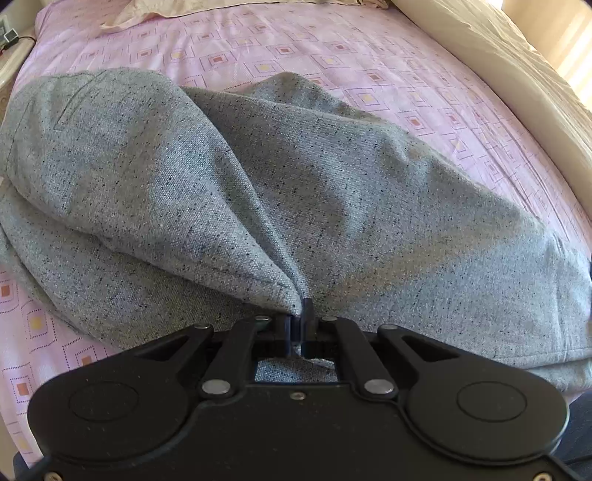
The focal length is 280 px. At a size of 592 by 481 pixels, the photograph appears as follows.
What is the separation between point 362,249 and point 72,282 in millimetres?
193

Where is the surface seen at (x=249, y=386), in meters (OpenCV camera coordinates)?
(-0.012, 0.035, 0.061)

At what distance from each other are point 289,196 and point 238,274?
2.67 inches

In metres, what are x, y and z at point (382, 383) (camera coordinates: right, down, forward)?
(0.021, 0.036, 0.062)

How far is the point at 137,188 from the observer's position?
13.8 cm

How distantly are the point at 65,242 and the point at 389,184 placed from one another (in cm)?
23.9

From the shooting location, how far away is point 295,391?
0.198 feet

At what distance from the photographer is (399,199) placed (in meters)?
0.193

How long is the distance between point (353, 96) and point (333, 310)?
226 millimetres

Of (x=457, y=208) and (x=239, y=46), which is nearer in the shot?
(x=457, y=208)

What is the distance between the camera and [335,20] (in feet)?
1.271

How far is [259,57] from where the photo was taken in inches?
10.75

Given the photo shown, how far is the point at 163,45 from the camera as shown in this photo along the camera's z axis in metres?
0.269

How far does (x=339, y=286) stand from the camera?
0.167 metres

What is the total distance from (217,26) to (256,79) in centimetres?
18.4

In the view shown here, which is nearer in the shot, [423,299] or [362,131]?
[423,299]

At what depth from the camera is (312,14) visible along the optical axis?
387 millimetres

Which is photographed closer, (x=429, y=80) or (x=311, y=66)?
(x=311, y=66)

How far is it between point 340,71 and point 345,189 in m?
0.198

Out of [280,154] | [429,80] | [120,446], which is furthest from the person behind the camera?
[429,80]

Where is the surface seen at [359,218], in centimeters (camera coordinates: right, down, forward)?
(3.9, -1.6, 18.1)

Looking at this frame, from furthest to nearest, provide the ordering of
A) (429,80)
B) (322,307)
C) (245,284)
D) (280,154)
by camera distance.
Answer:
1. (429,80)
2. (280,154)
3. (322,307)
4. (245,284)

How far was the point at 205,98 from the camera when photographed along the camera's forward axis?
181 mm
